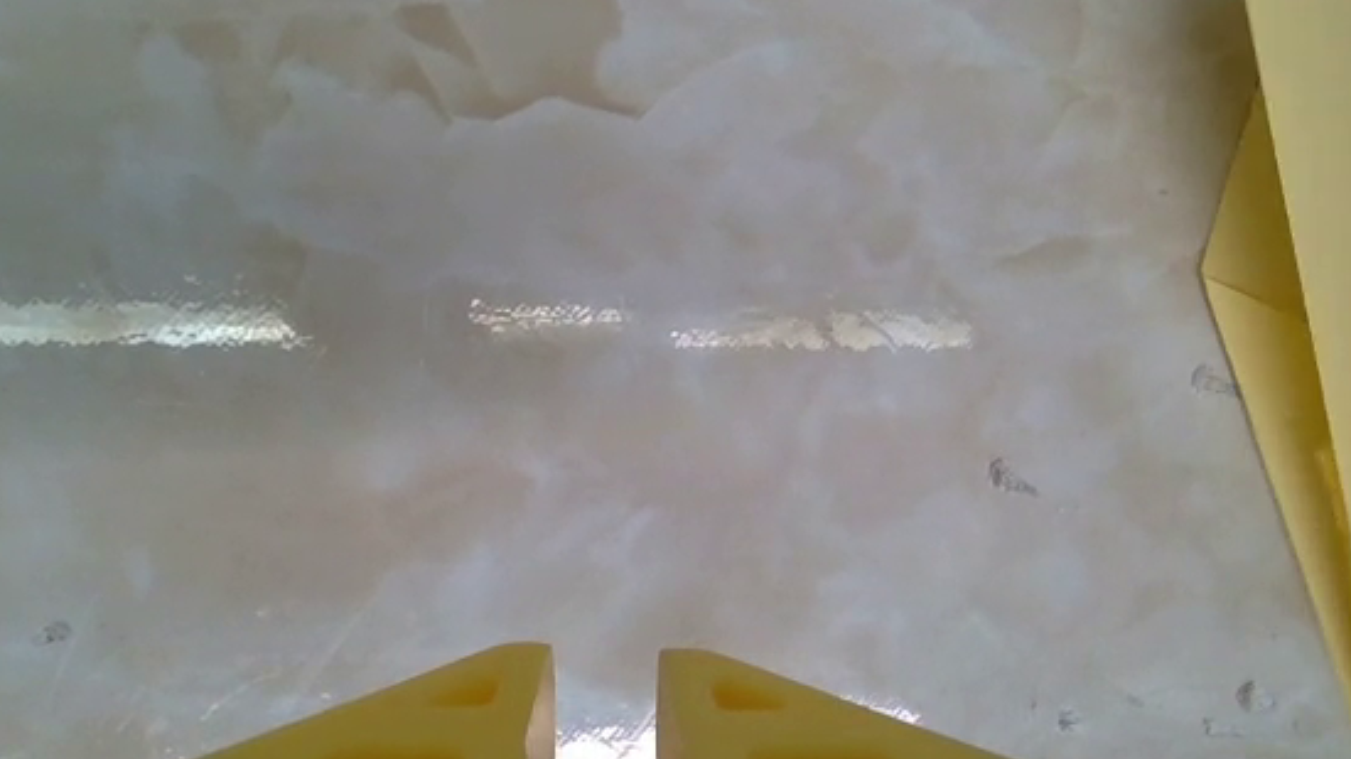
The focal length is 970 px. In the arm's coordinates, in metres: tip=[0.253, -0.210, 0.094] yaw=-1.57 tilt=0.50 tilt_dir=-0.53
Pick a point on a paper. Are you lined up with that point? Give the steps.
Paper: at (1330, 308)
Going straight down, the gripper lands at: (483, 517)
Offset right in the picture ≈ 0.171 m
Offset up in the picture ≈ 0.039 m
Picture right, in the arm's axes = (cos(yaw), sin(yaw)) = (cos(-1.57), sin(-1.57)) = (0.001, -1.000)
Picture up, in the arm's axes = (-sin(yaw), cos(yaw)) = (1.000, 0.001)
Move = offset right × picture right + offset up × picture up = 0.171 × (0.001, -1.000) + 0.039 × (1.000, 0.001) = (0.039, -0.171) m
Target = tip + move = (0.253, -0.210) + (0.039, -0.171) = (0.292, -0.381) m
Distance to move = √(0.039² + (-0.171)²) = 0.175 m
Lined up (within 0.02 m)? 0.175 ≥ 0.02, so no
